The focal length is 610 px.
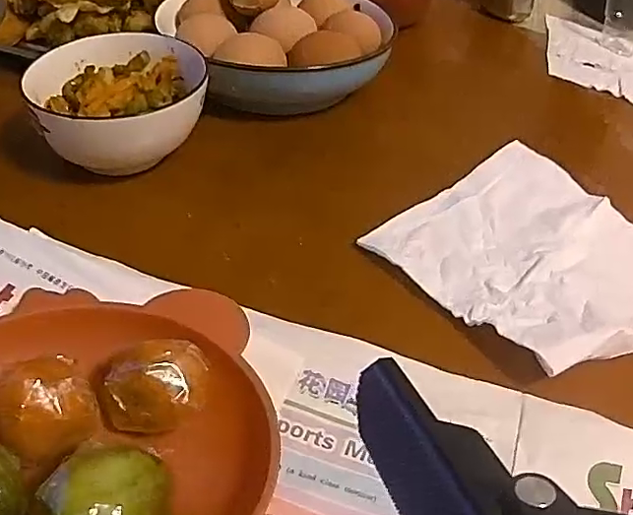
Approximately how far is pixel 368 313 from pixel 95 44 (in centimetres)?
25.3

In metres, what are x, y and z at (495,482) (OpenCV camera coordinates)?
(0.029, 0.034, 0.085)

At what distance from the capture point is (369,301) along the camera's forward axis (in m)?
0.31

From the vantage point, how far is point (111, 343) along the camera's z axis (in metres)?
0.25

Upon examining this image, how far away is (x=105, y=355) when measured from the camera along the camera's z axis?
247mm

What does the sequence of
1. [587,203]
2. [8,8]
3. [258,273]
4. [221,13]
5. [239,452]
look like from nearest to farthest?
[239,452]
[258,273]
[587,203]
[221,13]
[8,8]

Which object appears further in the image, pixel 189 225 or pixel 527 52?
pixel 527 52

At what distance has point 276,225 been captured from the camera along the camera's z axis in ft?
1.11

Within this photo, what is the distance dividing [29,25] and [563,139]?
48.0cm

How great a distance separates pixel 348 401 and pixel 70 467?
0.12 metres

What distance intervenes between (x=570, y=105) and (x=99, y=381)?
445 mm

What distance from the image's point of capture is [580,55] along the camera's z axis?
1.883ft

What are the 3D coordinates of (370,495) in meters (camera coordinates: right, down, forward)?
(0.026, 0.095, 0.230)

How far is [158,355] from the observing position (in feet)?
0.71

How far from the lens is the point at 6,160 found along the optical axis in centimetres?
35.5

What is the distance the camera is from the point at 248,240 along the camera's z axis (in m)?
0.33

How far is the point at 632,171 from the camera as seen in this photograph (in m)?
0.43

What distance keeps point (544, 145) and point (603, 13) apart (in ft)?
1.17

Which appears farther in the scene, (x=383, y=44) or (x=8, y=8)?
(x=8, y=8)

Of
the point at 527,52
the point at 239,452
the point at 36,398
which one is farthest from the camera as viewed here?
the point at 527,52

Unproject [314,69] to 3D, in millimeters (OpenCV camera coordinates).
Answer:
(2, -118, 372)

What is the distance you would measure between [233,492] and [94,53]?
0.993 ft

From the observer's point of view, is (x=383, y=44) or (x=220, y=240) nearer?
(x=220, y=240)
